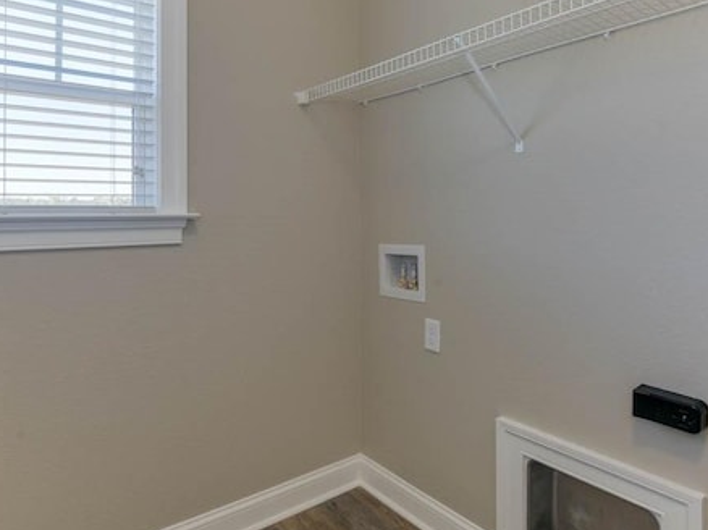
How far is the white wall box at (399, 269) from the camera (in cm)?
214.5
